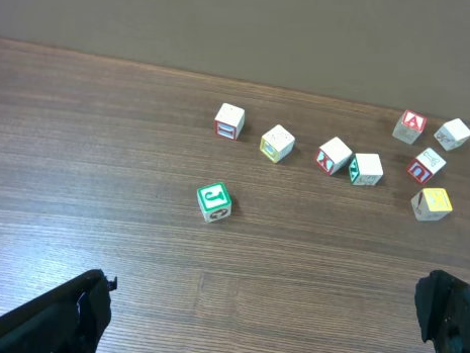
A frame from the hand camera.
To line up with the green-faced cube seen at (213, 199), should the gripper head left or head right? Left.
Would the gripper fingertips overshoot the green-faced cube seen at (213, 199) given a forward move of 6 inches? Nope.
